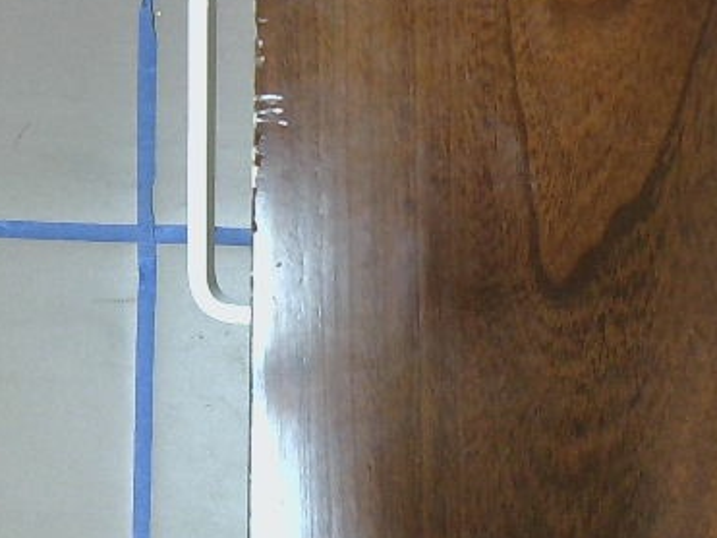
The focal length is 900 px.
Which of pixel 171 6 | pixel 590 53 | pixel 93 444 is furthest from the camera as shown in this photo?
pixel 93 444

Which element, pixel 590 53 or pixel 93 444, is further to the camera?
pixel 93 444

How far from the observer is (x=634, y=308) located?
0.944ft

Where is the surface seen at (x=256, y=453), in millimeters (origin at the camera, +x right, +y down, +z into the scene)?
(-34, 62, 303)

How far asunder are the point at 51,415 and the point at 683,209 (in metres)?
0.389

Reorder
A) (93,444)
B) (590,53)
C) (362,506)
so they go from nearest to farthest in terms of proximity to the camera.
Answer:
(590,53) → (362,506) → (93,444)

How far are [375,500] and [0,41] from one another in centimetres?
35.1

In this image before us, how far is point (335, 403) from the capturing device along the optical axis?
0.299 m

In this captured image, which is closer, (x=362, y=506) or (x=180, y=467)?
(x=362, y=506)

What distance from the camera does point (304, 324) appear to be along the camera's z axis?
0.972 ft

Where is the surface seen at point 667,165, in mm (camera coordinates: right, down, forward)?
(99, -33, 281)

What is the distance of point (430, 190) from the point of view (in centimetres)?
28.8

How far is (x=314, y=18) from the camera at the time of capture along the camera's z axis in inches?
11.16

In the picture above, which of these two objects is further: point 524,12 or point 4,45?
point 4,45

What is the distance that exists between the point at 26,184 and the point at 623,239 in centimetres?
35.8

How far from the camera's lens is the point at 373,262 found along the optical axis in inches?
11.50

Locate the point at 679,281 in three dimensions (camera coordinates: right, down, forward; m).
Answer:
(0.105, 0.004, 0.285)

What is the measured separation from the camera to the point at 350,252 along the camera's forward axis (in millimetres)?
292

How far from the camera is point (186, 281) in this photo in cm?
51.5

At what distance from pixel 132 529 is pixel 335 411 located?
0.940 ft

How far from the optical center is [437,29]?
11.08 inches

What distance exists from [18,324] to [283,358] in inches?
11.15
